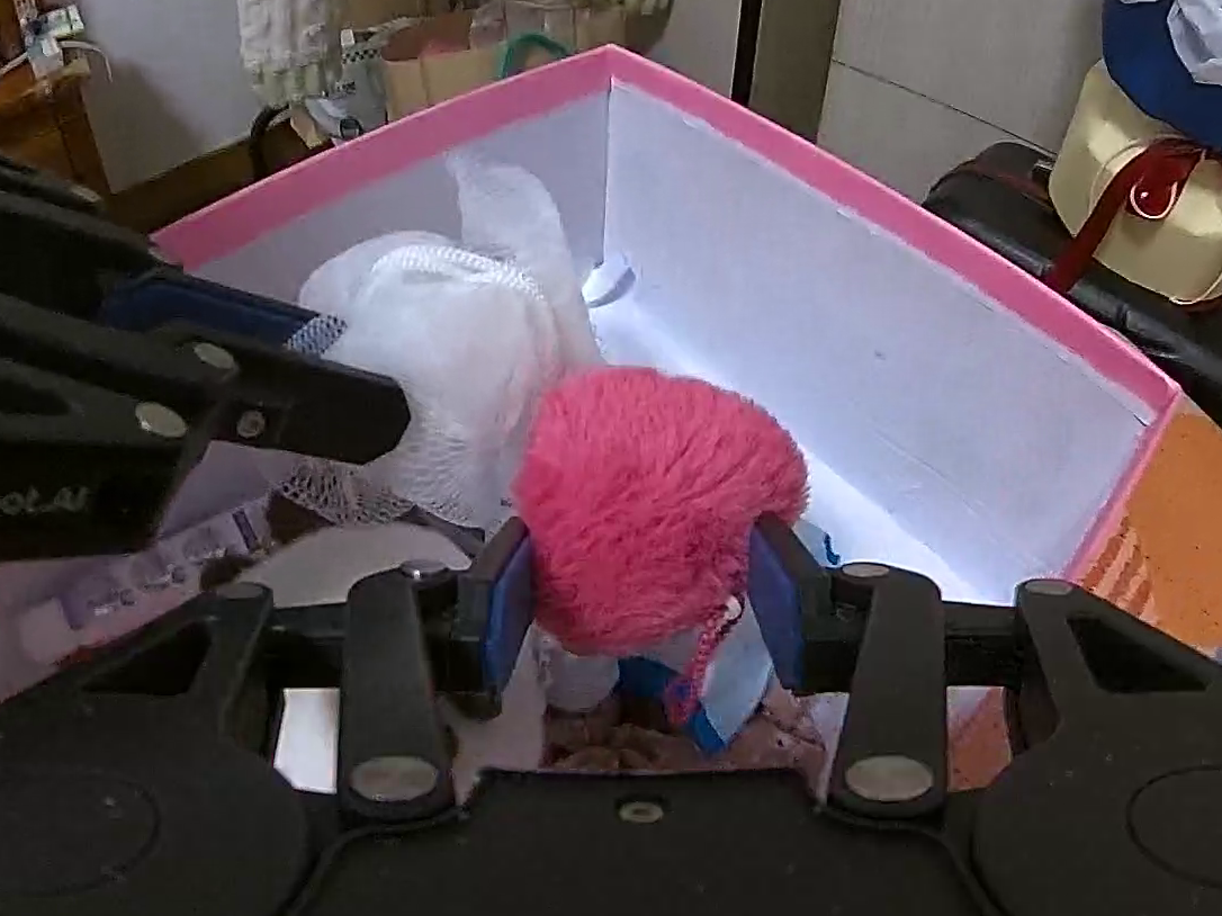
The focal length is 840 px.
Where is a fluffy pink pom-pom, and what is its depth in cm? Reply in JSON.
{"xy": [648, 474], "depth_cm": 14.2}
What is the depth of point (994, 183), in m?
0.702
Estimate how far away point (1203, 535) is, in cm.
28.3
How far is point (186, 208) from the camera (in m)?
1.461
